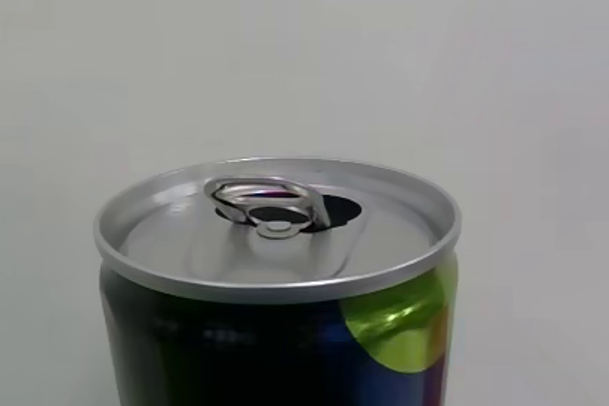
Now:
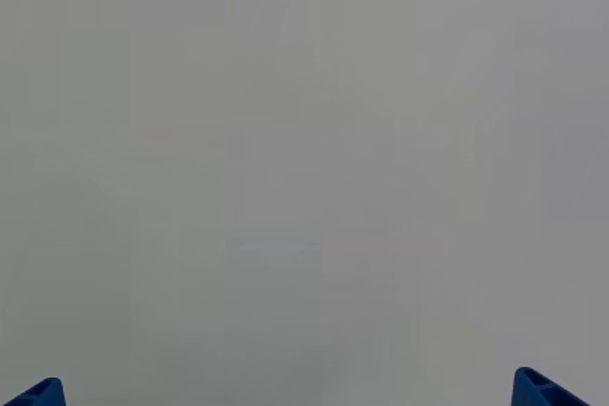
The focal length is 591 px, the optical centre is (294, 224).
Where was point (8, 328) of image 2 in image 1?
out of view
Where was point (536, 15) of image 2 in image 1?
[507, 2]
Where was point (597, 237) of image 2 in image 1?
[575, 237]
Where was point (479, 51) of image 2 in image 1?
[446, 43]
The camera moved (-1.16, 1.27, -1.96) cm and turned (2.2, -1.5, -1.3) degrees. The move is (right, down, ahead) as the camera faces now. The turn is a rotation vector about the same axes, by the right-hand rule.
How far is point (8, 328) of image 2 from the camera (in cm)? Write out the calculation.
In image 1: out of view, so can't triangulate
Estimated depth ≈ 20.9 cm
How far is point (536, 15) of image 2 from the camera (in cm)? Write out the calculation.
In image 1: (507, 2)
Lens distortion: small
Without the rotation = (507, 2) rotated by (-2.2, 1.5, 1.3) degrees = (526, 31)
Disparity in y = 31 - 15 = 16 px
Pixels from centre = 31 - 224 = -193 px
Depth = (focal length × move down - pixels from centre × move ahead) / disparity = (591 × 1.27 - (-193) × (-1.96)) / 16 = (750.57 - 378.28) / 16 = 372.29 / 16 = 23.3 cm
